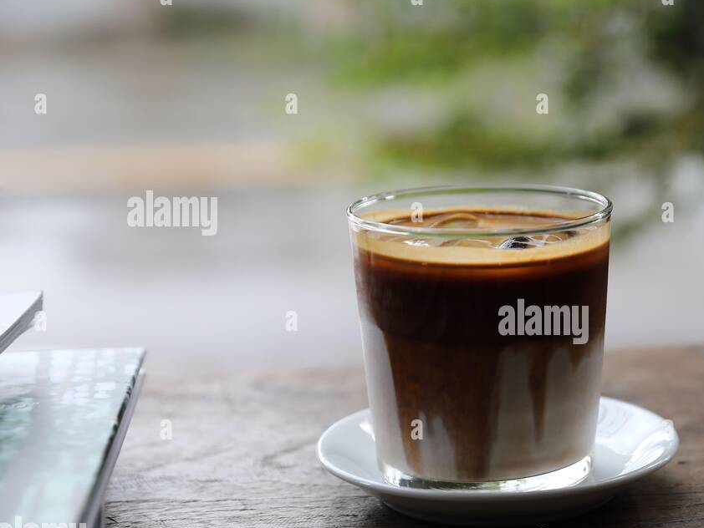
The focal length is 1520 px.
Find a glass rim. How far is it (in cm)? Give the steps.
Location: (471, 189)
Opposite edges: (347, 210), (609, 204)
Apparent size = sqrt((609 - 347)**2 + (210 - 204)**2) = 262 px
Real size ~ 9.0 cm
Depth = focal length * real size / apparent size = 1520 * 9.0 / 262 = 52.2 cm
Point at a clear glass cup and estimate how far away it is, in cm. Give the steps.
Location: (482, 332)
Opposite edges: (478, 186), (489, 489)
Apparent size = sqrt((489 - 478)**2 + (489 - 186)**2) = 303 px
Real size ~ 9.7 cm
Depth = focal length * real size / apparent size = 1520 * 9.7 / 303 = 48.7 cm
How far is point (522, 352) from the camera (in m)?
0.481
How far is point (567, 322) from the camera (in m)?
0.488
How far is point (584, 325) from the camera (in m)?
0.496
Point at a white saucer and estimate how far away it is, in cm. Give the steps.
Location: (611, 469)
Opposite edges: (327, 469), (670, 459)
Apparent size = sqrt((670 - 327)**2 + (469 - 459)**2) = 343 px
Real size ~ 11.3 cm
Depth = focal length * real size / apparent size = 1520 * 11.3 / 343 = 50.1 cm
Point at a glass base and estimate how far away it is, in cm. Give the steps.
Location: (495, 485)
Opposite edges: (386, 481), (588, 474)
Apparent size = sqrt((588 - 386)**2 + (481 - 474)**2) = 202 px
Real size ~ 6.6 cm
Depth = focal length * real size / apparent size = 1520 * 6.6 / 202 = 49.7 cm
